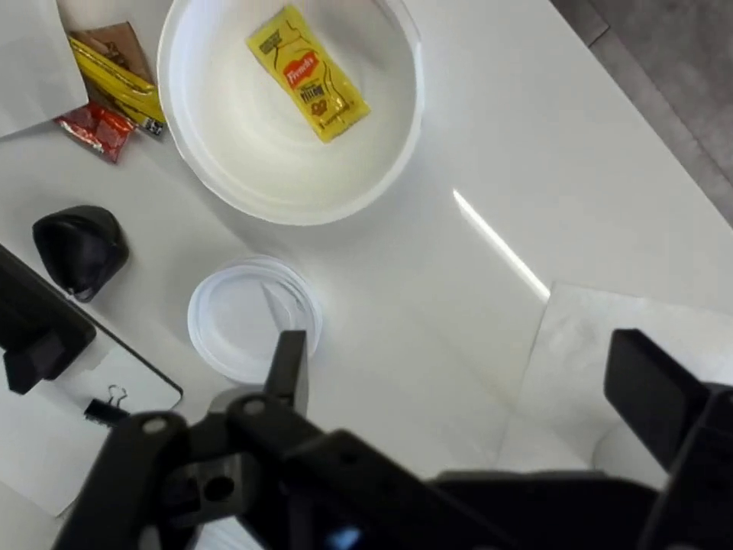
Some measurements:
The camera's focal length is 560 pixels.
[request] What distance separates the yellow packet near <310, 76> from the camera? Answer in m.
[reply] Approximately 0.362 metres.
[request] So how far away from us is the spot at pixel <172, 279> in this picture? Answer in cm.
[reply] The depth is 42.8 centimetres.
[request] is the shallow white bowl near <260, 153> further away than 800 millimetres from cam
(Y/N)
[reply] N.
